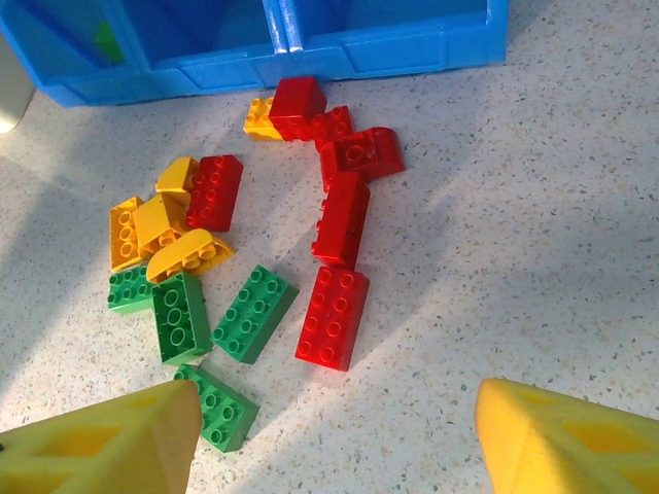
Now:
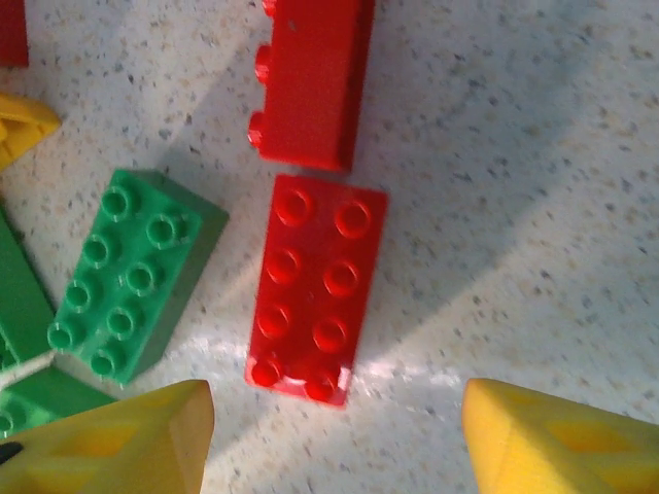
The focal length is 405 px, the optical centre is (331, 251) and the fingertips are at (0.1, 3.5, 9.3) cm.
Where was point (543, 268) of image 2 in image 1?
[437, 313]
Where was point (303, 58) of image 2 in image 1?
[331, 223]
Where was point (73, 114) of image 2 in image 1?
[241, 249]
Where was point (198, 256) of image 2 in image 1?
[283, 304]
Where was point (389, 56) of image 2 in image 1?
[372, 227]
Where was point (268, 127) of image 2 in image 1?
[317, 246]
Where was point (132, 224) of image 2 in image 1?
[259, 285]
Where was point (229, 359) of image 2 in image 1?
[287, 361]
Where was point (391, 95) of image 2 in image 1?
[372, 241]
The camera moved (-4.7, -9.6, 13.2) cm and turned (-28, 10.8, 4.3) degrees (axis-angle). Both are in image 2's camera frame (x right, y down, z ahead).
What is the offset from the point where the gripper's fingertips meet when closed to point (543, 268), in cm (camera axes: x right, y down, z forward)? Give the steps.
Same point in image 1: (437, 313)
Lens distortion: small
Without the rotation = (437, 313) rotated by (28, -10.8, -4.3) degrees = (357, 104)
Disparity in x = 357 - 543 = -186 px
Pixels from centre = 357 - 331 = 26 px
Depth = (focal length * move right - pixels from centre * move ahead) / disparity = (405 * (-4.7) - 26 * 13.2) / (-186) = (-1903.5 - 343.2) / (-186) = -2246.7 / (-186) = 12.1 cm
Right of the camera = (x - centre x) * depth / focal length = (543 - 331) * 12.1 / 405 = 6.3 cm
Down from the camera = (y - centre y) * depth / focal length = (268 - 251) * 12.1 / 405 = 0.5 cm
Offset = (right, down, depth) - fingertips = (6.3, 0.5, 12.1) - (0.1, 3.5, 9.3) = (6.2, -3.0, 2.8) cm
Would the fingertips close on that exact spot? no
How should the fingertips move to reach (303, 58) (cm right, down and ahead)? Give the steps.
Same point in image 1: (331, 223)
Lens distortion: small
Without the rotation = (331, 223) rotated by (28, -10.8, -4.3) degrees = (234, -2)
Disparity in x = 234 - 303 = -69 px
Pixels from centre = 234 - 331 = -97 px
Depth = (focal length * move right - pixels from centre * move ahead) / disparity = (405 * (-4.7) - (-97) * 13.2) / (-69) = (-1903.5 - (-1280.4)) / (-69) = -623.1 / (-69) = 9.0 cm
Right of the camera = (x - centre x) * depth / focal length = (303 - 331) * 9.0 / 405 = -0.6 cm
Down from the camera = (y - centre y) * depth / focal length = (58 - 251) * 9.0 / 405 = -4.3 cm
Offset = (right, down, depth) - fingertips = (-0.6, -4.3, 9.0) - (0.1, 3.5, 9.3) = (-0.7, -7.8, -0.3) cm
Would the fingertips close on that exact spot? no
